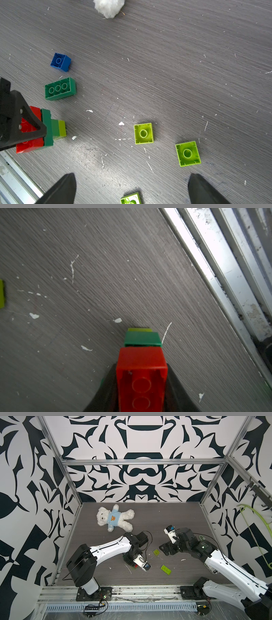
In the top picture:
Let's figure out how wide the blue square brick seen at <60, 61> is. About 4.3 centimeters, judging by the image.
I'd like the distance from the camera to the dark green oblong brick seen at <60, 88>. It's 30.4 centimeters away.
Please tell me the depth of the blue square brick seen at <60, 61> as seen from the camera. It's 31.8 centimeters away.
